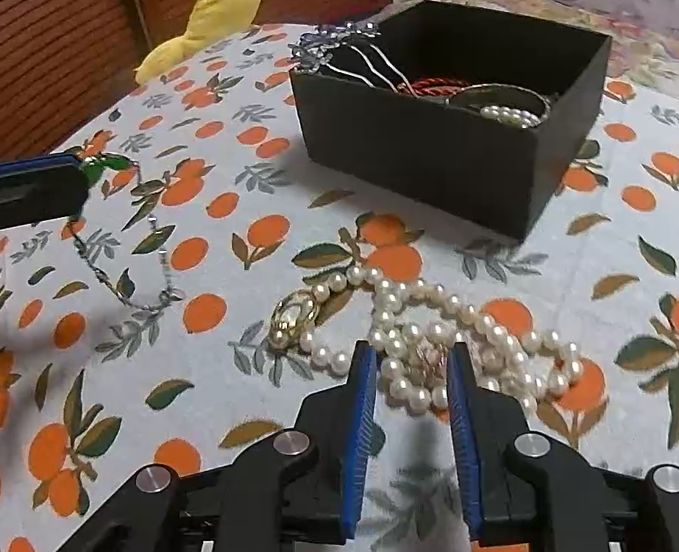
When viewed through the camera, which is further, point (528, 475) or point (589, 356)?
point (589, 356)

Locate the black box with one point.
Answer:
(436, 147)

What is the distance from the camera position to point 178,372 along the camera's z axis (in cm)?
17.5

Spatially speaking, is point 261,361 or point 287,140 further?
point 287,140

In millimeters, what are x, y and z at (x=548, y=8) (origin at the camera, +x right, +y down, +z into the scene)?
(600, -802, 1076)

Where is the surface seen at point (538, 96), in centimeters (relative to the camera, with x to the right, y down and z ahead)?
(10.7, -9.8, 21.6)

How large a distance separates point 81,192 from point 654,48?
1.297 m

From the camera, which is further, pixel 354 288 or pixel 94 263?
pixel 94 263

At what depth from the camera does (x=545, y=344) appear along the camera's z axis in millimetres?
150

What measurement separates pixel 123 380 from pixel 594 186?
0.785ft

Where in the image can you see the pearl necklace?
(451, 338)

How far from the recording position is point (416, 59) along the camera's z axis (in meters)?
0.275

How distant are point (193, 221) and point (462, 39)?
198mm

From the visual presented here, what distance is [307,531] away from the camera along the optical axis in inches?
2.69

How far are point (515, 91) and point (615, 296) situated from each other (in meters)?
0.132

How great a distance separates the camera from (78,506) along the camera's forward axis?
141mm

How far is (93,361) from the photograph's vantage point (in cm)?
18.6

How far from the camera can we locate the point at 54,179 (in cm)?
13.1

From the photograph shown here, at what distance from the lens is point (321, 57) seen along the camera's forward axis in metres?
0.202
